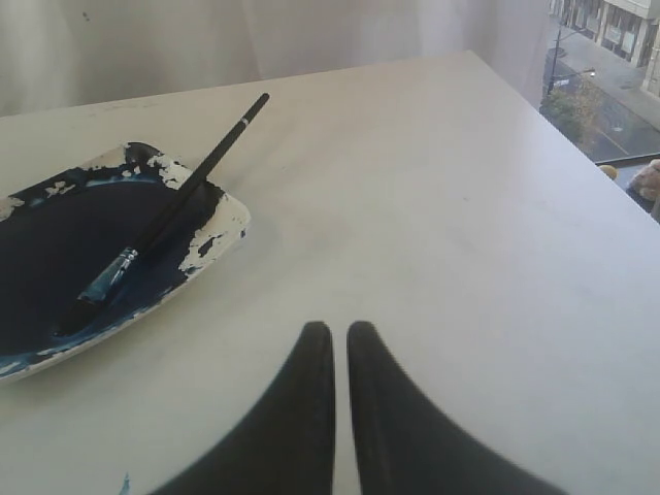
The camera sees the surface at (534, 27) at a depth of 30 inches.
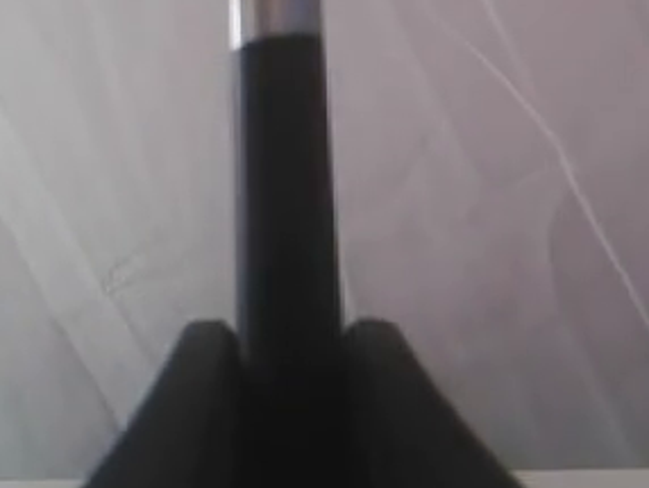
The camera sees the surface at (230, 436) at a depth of 4 inches.
